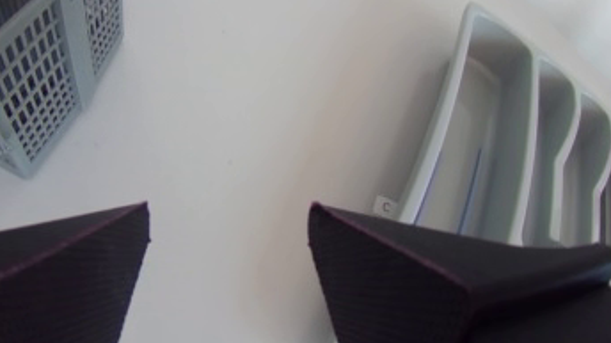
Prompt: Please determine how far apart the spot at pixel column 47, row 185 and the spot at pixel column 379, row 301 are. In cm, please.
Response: roughly 22.3 centimeters

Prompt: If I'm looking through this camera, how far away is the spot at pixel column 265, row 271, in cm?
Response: Roughly 24.1 centimeters.

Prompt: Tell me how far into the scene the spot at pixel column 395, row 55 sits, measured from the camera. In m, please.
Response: The spot at pixel column 395, row 55 sits about 0.370 meters away.

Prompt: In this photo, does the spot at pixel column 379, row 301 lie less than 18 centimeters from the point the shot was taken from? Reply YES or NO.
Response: YES

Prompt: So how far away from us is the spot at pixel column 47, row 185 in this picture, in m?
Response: Close to 0.218 meters.

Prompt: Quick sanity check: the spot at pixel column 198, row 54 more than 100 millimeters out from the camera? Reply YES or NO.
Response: YES

